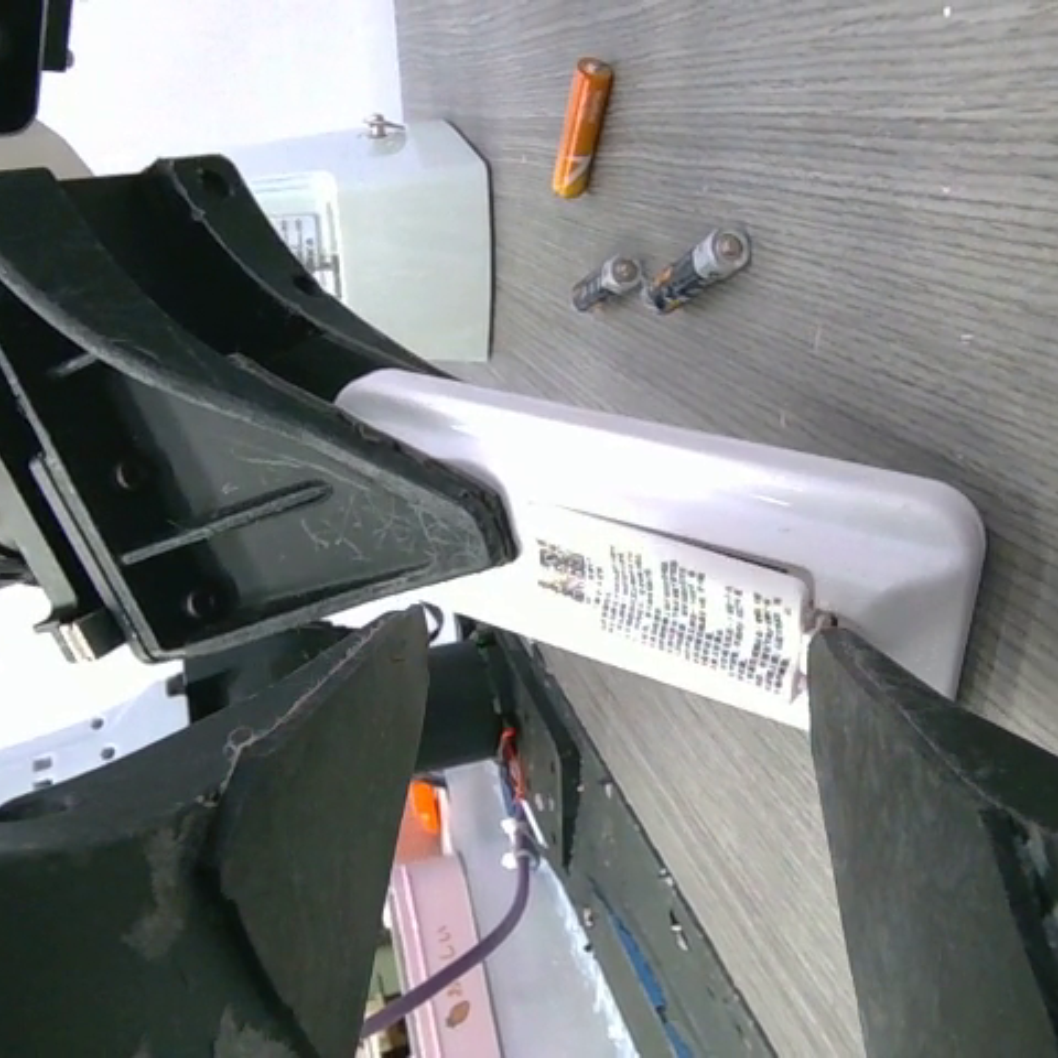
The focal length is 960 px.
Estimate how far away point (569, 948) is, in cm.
46.8
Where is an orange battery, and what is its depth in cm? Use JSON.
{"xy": [580, 124], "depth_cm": 27.6}
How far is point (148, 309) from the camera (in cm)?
18.6
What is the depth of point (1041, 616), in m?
0.143
